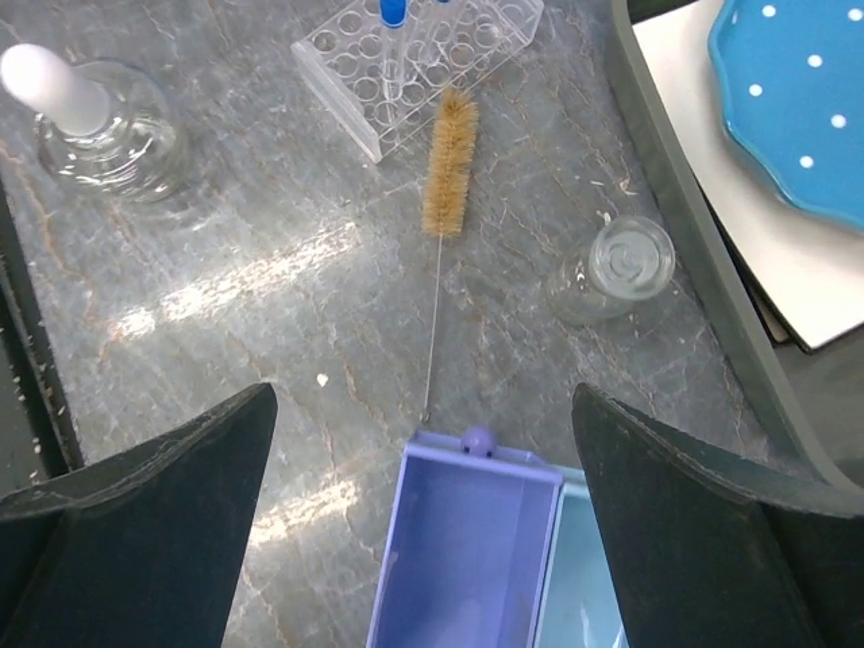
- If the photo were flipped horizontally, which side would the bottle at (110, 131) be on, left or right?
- right
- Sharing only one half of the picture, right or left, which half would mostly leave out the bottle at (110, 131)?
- right
